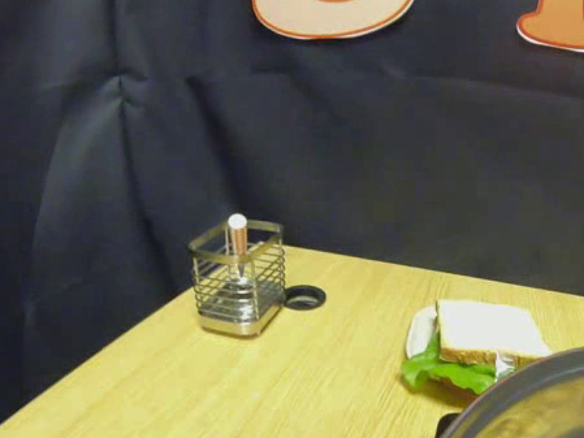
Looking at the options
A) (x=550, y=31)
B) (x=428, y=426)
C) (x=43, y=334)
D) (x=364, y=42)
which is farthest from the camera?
(x=43, y=334)

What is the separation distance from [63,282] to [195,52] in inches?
21.43

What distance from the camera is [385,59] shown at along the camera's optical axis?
1.780 ft

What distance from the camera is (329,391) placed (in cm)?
37.2

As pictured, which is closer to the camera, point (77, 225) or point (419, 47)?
point (419, 47)

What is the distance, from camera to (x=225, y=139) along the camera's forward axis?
726mm

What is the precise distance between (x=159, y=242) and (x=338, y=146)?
16.23 inches

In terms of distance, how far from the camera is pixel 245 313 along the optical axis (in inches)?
17.77

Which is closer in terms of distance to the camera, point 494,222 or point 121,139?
point 494,222

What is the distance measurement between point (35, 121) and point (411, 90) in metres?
0.629

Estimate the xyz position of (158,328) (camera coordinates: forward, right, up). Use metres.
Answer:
(0.487, -0.171, -0.148)

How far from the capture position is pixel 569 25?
0.403 meters

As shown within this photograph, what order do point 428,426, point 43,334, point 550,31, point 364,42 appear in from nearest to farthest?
1. point 428,426
2. point 550,31
3. point 364,42
4. point 43,334

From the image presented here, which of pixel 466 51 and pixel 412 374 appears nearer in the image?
pixel 412 374

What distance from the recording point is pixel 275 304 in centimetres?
49.9

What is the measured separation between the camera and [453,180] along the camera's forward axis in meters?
0.562

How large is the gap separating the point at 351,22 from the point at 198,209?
1.492ft

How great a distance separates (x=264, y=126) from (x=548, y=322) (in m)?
0.548

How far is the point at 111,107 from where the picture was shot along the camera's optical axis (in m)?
0.737

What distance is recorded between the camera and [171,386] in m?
0.378

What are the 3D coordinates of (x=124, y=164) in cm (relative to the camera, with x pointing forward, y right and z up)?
(79.4, -34.0, 13.4)

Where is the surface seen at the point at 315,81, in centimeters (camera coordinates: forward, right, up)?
(60.4, 2.9, 24.0)

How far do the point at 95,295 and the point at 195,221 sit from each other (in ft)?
0.939
